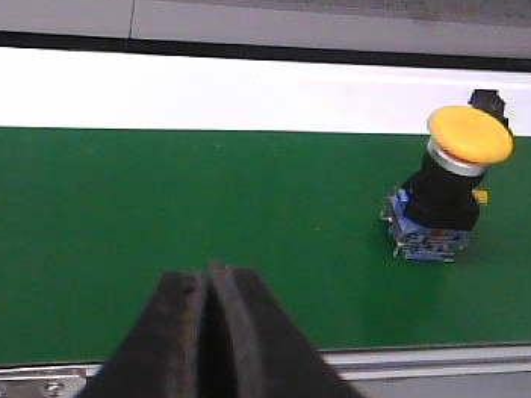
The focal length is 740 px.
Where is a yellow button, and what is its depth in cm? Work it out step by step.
Pixel: (465, 132)
Edges: (432, 115), (509, 154)
Apparent size = sqrt((509 - 432)^2 + (154 - 115)^2) = 86 px
True size ≈ 3.7 cm
Distance from the camera = focal length * true size / apparent size = 740 * 3.7 / 86 = 31.8 cm
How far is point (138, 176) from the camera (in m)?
0.391
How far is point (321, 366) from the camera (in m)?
0.085
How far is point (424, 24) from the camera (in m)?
0.633
